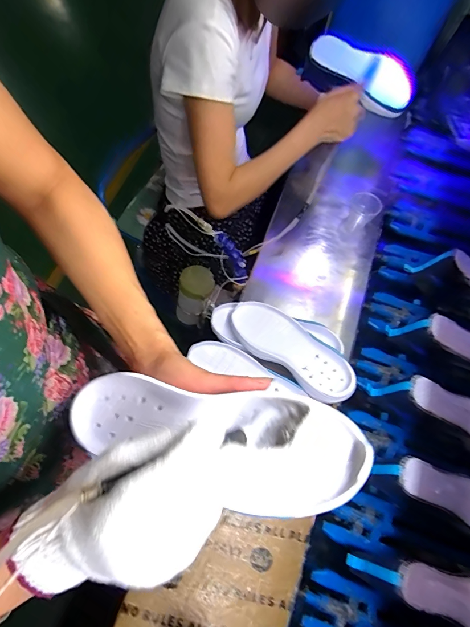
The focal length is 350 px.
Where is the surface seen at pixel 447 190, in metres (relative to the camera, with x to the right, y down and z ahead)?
(0.546, -0.305, 1.023)

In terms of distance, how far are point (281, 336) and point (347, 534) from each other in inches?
14.07

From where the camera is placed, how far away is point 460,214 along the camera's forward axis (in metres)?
1.003

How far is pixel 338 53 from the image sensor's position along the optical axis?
82.2cm

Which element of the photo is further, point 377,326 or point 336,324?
point 377,326

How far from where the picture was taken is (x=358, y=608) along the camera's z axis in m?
0.501

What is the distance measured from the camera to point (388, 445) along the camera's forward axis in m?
0.637

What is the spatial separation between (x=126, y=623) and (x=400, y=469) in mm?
467

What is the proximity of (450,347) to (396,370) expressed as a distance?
0.319 ft

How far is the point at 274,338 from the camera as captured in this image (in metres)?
0.639

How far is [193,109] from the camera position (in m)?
0.660

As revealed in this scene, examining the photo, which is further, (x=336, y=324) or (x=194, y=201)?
(x=194, y=201)

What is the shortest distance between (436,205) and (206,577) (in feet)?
3.284

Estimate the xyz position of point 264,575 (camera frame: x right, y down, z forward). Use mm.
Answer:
(45, 399, 476)

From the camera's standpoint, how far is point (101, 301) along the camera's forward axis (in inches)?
13.44

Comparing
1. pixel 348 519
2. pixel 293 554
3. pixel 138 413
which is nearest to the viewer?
pixel 138 413

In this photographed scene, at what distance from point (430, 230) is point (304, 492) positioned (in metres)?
0.861

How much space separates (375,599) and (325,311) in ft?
1.662

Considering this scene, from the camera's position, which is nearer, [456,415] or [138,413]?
[138,413]

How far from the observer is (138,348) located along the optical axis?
327 millimetres

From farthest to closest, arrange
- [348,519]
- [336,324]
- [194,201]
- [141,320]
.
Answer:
[194,201], [336,324], [348,519], [141,320]

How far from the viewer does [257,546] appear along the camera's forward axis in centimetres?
49.5

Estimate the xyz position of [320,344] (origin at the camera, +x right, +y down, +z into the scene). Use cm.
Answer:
(14.4, 5.9, 60.7)
